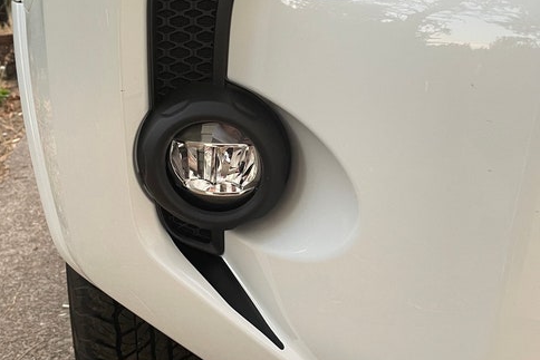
<question>Find the distance between the black plastic fog light housing located at <213, 156> and the camera.</question>
<answer>approximately 109.6 centimeters</answer>
<question>In this image, is the black plastic fog light housing located at <213, 156> narrower than 20 centimeters?</question>
<answer>yes</answer>
<question>What's the actual width across the clear fog light lens located at <215, 162>?</question>
<answer>approximately 9.9 centimeters</answer>
<question>For this image, determine the depth of the clear fog light lens located at <215, 162>.</question>
<answer>approximately 109.8 centimeters</answer>
<question>Find the distance between the black mesh grille insert located at <209, 15> and the camera.</question>
<answer>approximately 107.3 centimeters</answer>
